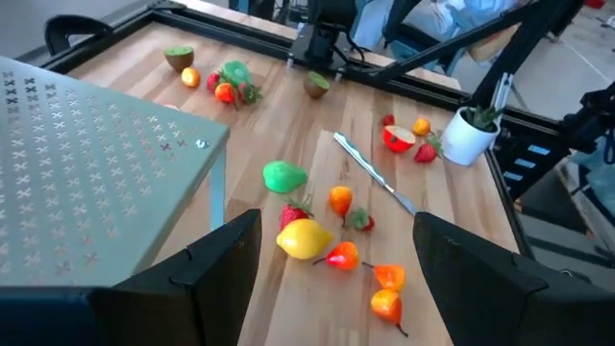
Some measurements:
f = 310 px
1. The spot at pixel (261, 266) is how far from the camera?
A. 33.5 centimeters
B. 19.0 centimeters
A
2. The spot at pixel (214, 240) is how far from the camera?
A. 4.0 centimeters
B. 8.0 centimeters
B
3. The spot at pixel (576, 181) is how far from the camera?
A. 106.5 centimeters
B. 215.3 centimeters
B
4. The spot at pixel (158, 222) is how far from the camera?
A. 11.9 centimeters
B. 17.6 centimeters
B
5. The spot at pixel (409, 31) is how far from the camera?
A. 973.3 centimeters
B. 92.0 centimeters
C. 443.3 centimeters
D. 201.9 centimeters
D
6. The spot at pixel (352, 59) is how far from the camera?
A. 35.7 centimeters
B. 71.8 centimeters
B
